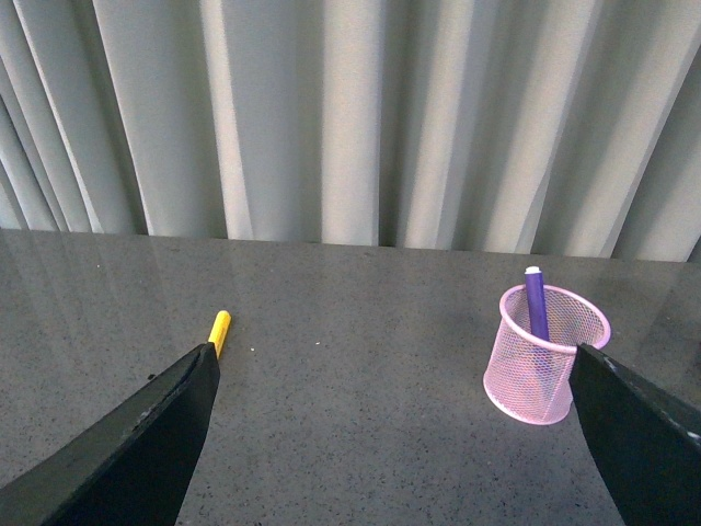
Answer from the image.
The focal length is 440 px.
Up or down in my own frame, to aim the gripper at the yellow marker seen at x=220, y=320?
Shift down.
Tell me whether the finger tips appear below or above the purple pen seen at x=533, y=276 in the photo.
The finger tips appear below the purple pen seen at x=533, y=276 in the photo.
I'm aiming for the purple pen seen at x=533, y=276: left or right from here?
From what I can see, right.
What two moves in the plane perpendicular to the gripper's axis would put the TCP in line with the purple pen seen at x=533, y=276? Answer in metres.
It's 0.16 m to the right and 0.13 m down in the gripper's frame.
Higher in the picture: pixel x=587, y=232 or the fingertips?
Pixel x=587, y=232 is higher in the picture.
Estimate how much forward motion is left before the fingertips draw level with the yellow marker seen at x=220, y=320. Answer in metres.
I'd say 0.31 m.
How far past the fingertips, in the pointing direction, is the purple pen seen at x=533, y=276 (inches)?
About 10 in, forward only.
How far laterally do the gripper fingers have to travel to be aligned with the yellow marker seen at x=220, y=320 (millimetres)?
That's 151 mm to the left.
